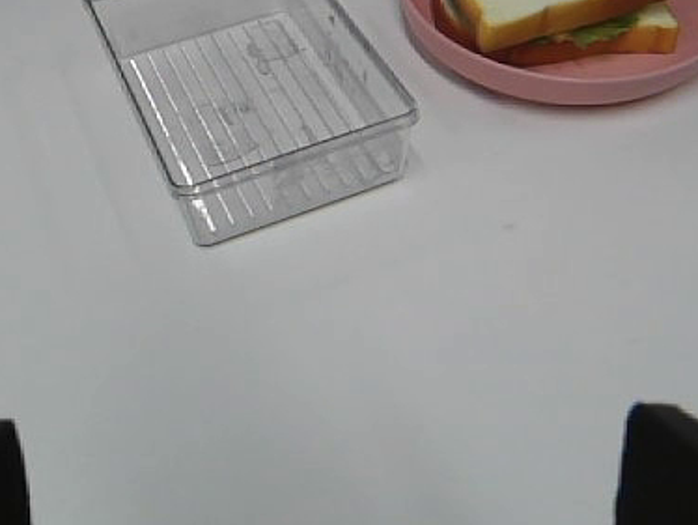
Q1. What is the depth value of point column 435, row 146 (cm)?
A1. 51.9

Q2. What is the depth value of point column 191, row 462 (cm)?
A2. 39.6

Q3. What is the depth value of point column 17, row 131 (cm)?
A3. 53.4

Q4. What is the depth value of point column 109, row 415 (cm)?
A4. 41.1

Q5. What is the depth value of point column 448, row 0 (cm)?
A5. 56.3

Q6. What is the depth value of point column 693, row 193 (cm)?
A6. 49.1

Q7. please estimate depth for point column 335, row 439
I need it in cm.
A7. 40.1

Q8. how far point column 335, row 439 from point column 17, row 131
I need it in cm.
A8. 27.7

